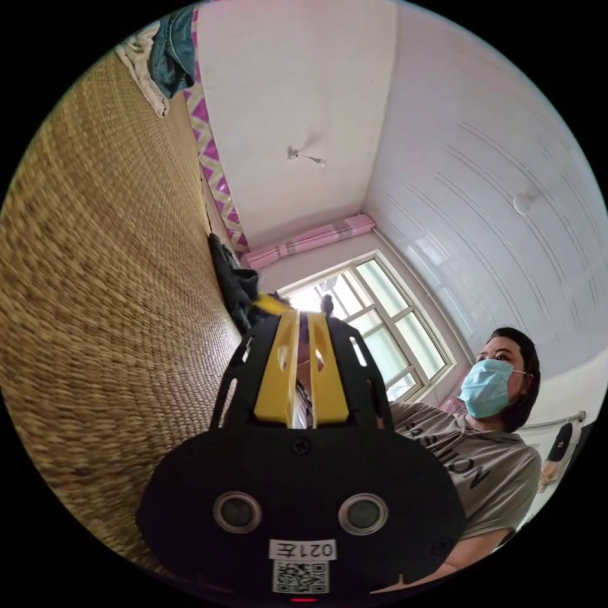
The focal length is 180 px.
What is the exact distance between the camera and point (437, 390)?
1688 mm

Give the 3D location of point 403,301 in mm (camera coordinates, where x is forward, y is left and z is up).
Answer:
(2279, -1358, 96)

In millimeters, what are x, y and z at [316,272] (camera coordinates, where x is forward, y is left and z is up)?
(2202, -127, 451)

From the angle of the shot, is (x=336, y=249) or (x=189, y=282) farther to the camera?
(x=336, y=249)

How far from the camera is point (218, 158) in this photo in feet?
3.550

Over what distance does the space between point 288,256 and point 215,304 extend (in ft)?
6.824

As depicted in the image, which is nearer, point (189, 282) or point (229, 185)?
point (189, 282)

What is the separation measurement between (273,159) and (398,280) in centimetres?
215.1

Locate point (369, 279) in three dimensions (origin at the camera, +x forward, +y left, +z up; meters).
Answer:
(2.391, -0.891, 0.399)

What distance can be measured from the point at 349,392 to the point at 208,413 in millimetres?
105

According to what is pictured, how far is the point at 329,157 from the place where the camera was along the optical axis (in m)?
1.521

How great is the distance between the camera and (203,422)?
0.091 metres

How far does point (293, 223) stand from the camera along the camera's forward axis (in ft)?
7.124

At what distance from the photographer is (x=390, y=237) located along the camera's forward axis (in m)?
2.323

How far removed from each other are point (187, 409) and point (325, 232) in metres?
2.466

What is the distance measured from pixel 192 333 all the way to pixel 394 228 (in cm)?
266.2

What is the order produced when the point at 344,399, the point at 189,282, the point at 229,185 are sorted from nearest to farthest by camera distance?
the point at 344,399, the point at 189,282, the point at 229,185

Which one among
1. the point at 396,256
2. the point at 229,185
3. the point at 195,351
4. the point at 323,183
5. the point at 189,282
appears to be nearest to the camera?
the point at 195,351

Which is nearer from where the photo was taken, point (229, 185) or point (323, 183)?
point (229, 185)

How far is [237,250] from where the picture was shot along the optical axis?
211.0 centimetres

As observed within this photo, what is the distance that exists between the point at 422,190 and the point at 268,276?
2.076 metres

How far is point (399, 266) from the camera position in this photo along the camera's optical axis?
90.88 inches

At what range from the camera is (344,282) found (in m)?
2.350
